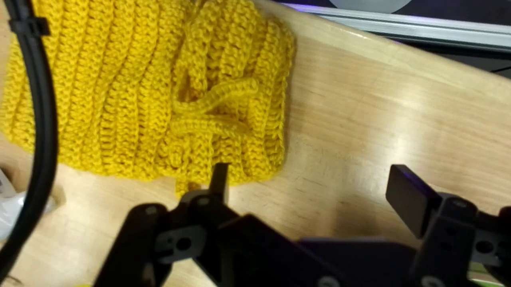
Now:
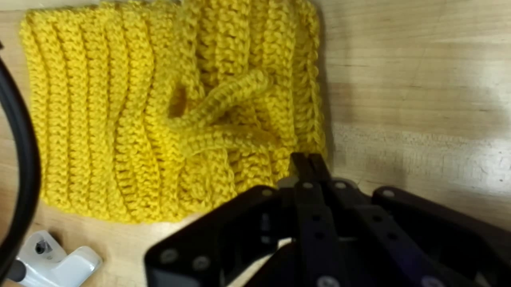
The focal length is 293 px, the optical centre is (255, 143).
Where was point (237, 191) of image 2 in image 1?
[212, 164]
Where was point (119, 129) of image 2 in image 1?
[112, 91]
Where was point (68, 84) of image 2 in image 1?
[61, 33]
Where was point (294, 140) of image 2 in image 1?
[262, 134]
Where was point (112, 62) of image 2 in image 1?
[114, 28]
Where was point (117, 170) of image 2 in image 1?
[101, 127]
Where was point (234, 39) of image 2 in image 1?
[238, 50]
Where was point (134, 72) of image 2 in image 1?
[135, 44]
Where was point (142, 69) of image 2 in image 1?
[143, 44]
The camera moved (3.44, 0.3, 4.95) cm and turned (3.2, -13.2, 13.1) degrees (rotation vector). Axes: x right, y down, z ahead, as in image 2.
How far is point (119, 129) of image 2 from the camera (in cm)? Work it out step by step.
Match in image 1: (112, 91)
Lens distortion: small
Corrected for the turn = (112, 91) rotated by (-3.2, 13.2, -13.1) degrees = (183, 135)
Parallax in x = 183 − 119 = 64 px
Pixels from centre = 183 − 255 = -72 px
Depth = (focal length × move right − pixels from centre × move ahead) ÷ parallax = (293 × 3.44 − (-72) × 4.95) ÷ 64 = (1007.92 − (-356.4)) ÷ 64 = 1364.32 ÷ 64 = 21.3 cm
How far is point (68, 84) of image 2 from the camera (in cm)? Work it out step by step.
Match in image 1: (61, 33)
Lens distortion: small
Corrected for the turn = (61, 33) rotated by (-3.2, 13.2, -13.1) degrees = (133, 96)
Parallax in x = 133 − 68 = 65 px
Pixels from centre = 133 − 255 = -122 px
Depth = (focal length × move right − pixels from centre × move ahead) ÷ parallax = (293 × 3.44 − (-122) × 4.95) ÷ 65 = (1007.92 − (-603.9)) ÷ 65 = 1611.82 ÷ 65 = 24.8 cm
